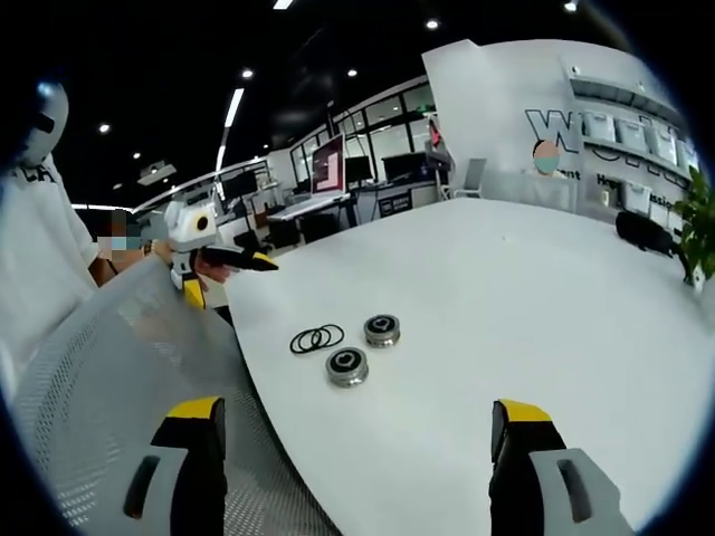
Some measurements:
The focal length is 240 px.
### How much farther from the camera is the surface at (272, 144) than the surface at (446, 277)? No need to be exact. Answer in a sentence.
The distance from the camera to the surface at (272, 144) exceeds that to the surface at (446, 277) by 3549 mm.

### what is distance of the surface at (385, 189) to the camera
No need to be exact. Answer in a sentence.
The distance between the lens and the surface at (385, 189) is 2059 mm.

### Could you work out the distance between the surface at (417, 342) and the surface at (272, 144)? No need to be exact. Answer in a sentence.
The Euclidean distance from the surface at (417, 342) to the surface at (272, 144) measures 5004 mm.

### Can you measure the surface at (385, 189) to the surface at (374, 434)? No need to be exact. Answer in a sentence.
distance from the surface at (385, 189) to the surface at (374, 434) is roughly 2156 mm

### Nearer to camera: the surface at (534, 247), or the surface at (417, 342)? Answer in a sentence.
Looking at the surface at (534, 247) and the surface at (417, 342), what sits nearer the lens is the surface at (417, 342).

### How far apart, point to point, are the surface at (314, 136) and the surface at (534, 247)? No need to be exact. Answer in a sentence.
A straight line from the surface at (314, 136) to the surface at (534, 247) would be 4717 mm long.

